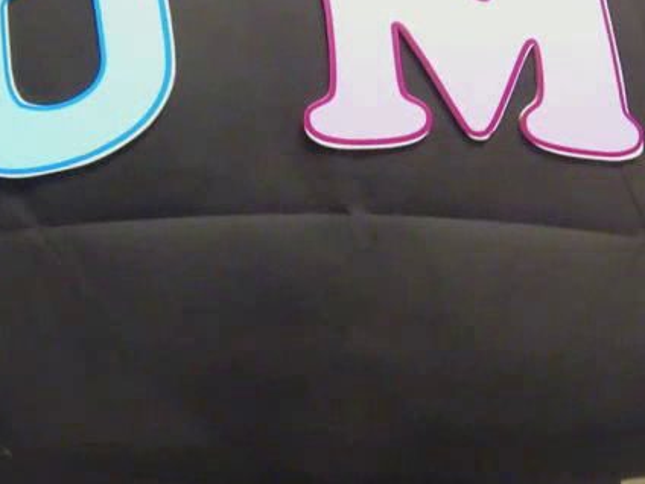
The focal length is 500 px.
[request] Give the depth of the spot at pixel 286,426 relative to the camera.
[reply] That's 53.2 cm.
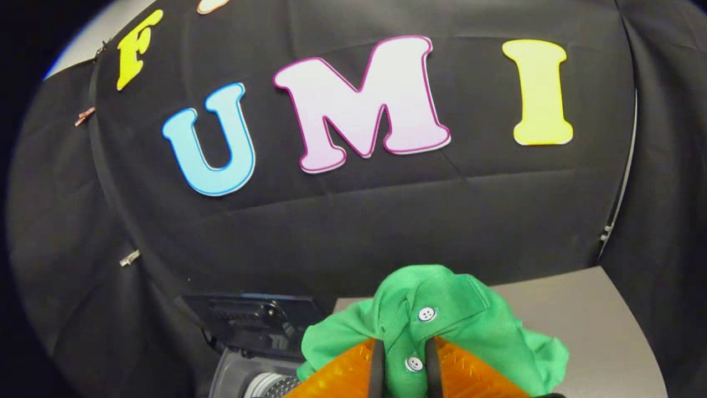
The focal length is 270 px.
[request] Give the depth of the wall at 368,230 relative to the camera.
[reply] That's 74.9 cm.
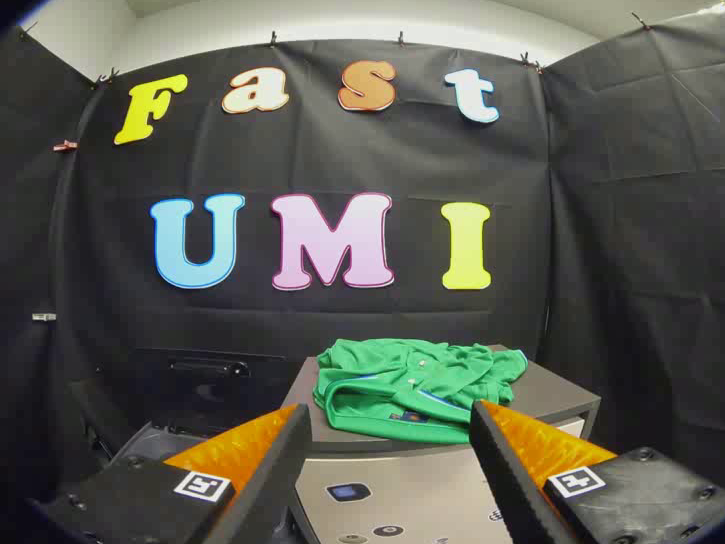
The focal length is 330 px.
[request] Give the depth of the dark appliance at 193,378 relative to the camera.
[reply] That's 59.7 cm.
